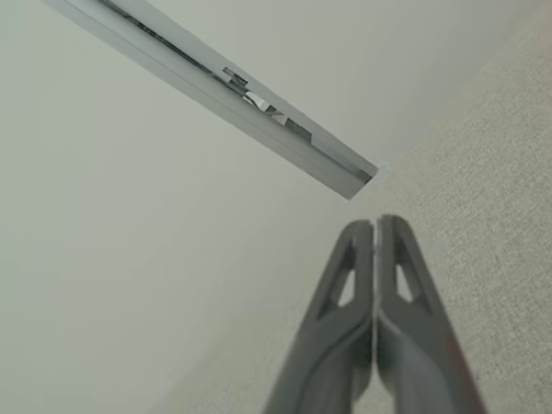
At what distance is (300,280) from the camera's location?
470 mm

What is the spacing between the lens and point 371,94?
675mm

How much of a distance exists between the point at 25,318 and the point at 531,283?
913 millimetres

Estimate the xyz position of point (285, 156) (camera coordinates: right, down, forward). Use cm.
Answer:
(1.2, -7.0, 74.6)

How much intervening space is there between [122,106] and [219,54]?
0.15 metres

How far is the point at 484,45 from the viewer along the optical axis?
1.996ft

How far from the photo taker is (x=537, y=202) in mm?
237

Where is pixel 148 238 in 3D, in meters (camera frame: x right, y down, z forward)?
(-0.187, 0.044, 0.854)

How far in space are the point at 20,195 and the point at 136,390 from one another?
0.42m

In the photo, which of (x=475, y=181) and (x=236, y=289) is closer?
(x=475, y=181)

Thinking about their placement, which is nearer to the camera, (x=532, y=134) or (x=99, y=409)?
(x=532, y=134)

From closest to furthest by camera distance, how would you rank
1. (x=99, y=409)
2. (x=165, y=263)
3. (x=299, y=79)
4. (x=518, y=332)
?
(x=518, y=332) < (x=299, y=79) < (x=165, y=263) < (x=99, y=409)

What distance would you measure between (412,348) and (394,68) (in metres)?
0.62

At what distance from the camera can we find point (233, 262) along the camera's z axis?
86.7 centimetres

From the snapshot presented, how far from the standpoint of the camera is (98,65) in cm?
70.2

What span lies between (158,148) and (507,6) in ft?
1.61

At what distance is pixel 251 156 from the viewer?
752 millimetres

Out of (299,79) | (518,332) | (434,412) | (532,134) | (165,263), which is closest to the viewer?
(434,412)

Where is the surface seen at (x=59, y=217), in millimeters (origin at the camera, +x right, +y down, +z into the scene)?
(-310, 12, 845)

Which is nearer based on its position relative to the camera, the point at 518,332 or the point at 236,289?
the point at 518,332

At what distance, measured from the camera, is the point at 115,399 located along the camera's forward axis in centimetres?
106.7

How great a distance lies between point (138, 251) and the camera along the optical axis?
0.87 meters

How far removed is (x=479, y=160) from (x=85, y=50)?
0.55 metres
